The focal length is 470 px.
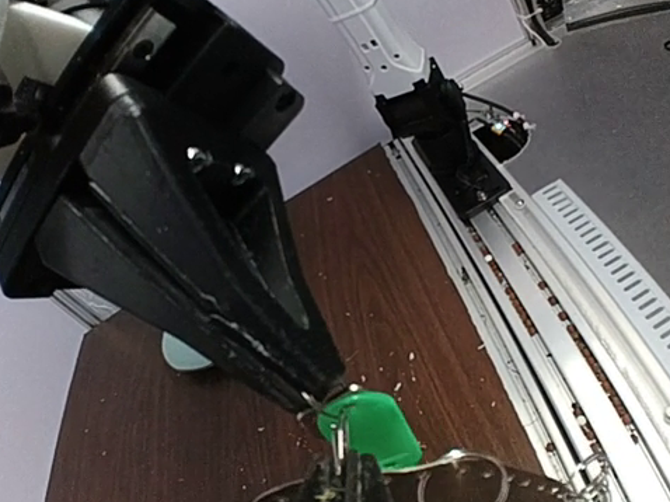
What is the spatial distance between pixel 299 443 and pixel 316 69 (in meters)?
0.515

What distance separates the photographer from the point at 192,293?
0.326 ft

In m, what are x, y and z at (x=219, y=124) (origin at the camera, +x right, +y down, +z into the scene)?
(-0.035, -0.038, 0.136)

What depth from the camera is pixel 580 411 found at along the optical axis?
314mm

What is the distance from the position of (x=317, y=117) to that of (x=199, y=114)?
1.994 feet

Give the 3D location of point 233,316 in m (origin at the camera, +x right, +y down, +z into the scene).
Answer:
(-0.022, 0.014, 0.099)

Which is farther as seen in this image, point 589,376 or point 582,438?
point 589,376

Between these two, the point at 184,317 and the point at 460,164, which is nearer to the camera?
the point at 184,317

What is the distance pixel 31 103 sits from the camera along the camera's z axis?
0.097m

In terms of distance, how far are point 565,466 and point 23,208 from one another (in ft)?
1.166

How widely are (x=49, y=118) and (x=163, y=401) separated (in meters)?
0.569

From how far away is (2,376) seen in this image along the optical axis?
0.650 m

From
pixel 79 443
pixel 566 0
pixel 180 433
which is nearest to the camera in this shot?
pixel 180 433

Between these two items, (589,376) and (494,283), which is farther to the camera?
(494,283)

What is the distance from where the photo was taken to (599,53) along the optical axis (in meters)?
0.565

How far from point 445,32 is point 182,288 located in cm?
70.1

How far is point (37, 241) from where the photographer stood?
0.343 feet

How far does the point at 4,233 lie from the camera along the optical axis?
4.26 inches

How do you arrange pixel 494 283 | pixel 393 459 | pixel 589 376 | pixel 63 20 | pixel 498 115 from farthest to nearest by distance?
pixel 498 115 > pixel 494 283 > pixel 589 376 > pixel 393 459 > pixel 63 20

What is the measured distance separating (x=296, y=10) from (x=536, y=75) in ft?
1.188

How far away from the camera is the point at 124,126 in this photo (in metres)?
0.091

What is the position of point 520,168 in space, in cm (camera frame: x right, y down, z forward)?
(21.5, -9.4, 51.2)

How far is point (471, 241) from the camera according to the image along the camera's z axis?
488mm
